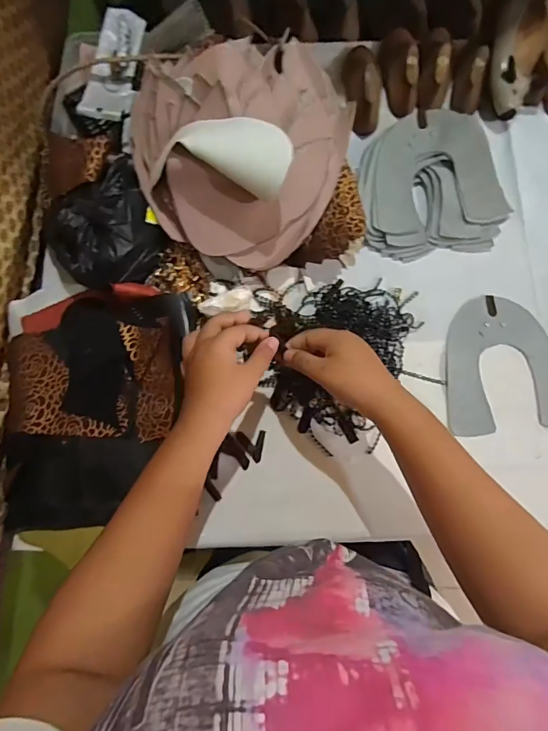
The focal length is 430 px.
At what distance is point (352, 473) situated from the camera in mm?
474

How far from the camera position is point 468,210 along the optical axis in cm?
54.2

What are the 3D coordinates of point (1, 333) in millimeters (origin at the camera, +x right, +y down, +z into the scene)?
(-337, -40, 523)

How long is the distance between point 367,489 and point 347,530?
0.049 meters

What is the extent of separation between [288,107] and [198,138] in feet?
0.406

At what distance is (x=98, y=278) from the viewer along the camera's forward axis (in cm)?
47.8

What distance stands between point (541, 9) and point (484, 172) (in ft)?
0.715

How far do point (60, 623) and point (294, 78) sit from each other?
55.1 cm

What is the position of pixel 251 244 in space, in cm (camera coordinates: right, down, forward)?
(-2.5, -13.4, 47.3)

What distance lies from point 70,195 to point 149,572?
41.7 cm

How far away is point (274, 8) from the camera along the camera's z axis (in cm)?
73.5

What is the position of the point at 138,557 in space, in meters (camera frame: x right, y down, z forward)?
(-0.100, 0.141, 0.312)

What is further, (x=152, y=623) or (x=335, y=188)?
(x=335, y=188)

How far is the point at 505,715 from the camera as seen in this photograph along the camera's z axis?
16.6 cm

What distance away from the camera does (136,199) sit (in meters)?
0.470

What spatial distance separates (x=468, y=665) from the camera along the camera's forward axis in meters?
0.188

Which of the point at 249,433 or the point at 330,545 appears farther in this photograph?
the point at 249,433

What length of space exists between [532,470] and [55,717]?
47.8cm

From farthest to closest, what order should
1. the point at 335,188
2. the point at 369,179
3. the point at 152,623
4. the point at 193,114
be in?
the point at 369,179 → the point at 335,188 → the point at 193,114 → the point at 152,623

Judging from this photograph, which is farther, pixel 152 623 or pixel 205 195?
pixel 205 195

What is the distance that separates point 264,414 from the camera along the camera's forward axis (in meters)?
0.489

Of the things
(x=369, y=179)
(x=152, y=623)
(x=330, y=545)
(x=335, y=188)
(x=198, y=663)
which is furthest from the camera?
(x=369, y=179)

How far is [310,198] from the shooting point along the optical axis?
0.470 m
